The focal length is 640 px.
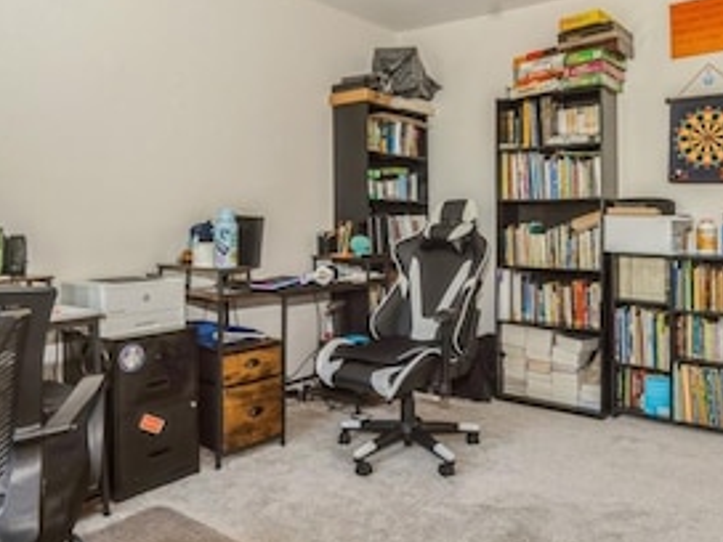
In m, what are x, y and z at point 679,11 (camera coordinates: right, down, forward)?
(1.82, -1.49, 3.49)

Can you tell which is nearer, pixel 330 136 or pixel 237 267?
pixel 237 267

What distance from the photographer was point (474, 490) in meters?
2.68

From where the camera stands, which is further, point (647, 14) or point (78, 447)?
point (647, 14)

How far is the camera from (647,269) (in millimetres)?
3472

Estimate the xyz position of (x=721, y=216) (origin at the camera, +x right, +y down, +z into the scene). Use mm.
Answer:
(1990, -314, 3435)

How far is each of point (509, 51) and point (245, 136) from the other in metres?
1.88

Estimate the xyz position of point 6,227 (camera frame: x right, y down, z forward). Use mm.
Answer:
(-1497, -200, 2747)

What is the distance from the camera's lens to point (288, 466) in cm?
296

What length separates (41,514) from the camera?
53.6 inches

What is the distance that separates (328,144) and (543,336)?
1.83 metres

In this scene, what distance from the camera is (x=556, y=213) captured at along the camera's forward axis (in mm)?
4032

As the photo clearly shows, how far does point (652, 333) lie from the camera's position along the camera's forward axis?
11.4 ft

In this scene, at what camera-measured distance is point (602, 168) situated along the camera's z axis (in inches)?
142

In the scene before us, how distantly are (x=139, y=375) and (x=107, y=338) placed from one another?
20 cm

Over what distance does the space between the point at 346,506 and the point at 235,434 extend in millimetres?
737

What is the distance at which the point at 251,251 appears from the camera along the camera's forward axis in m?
3.40

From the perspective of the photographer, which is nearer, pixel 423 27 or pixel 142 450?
pixel 142 450

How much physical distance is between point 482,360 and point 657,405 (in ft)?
3.37

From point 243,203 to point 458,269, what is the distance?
1.33m

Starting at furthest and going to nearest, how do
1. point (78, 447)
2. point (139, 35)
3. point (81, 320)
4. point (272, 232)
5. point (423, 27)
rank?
1. point (423, 27)
2. point (272, 232)
3. point (139, 35)
4. point (81, 320)
5. point (78, 447)

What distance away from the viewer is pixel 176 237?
3382mm

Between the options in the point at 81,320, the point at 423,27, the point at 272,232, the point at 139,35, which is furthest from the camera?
the point at 423,27
